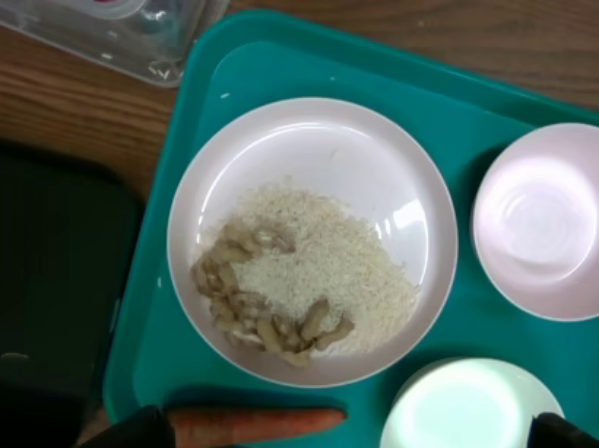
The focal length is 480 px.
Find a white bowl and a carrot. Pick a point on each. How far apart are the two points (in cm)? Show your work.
White bowl: at (316, 143), depth ≈ 31.4 cm
Carrot: at (209, 428), depth ≈ 30.2 cm
Gap in the image plane ≈ 19.6 cm
Depth gap = 31.4 − 30.2 = 1.2 cm
Total distance = √(gap in the image plane² + depth gap²) = √(19.6² + 1.2²) = 19.6 cm
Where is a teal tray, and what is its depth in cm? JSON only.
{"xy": [268, 59], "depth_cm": 31.4}
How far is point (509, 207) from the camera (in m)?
0.324
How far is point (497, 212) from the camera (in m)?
0.323
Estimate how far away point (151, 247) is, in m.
0.308
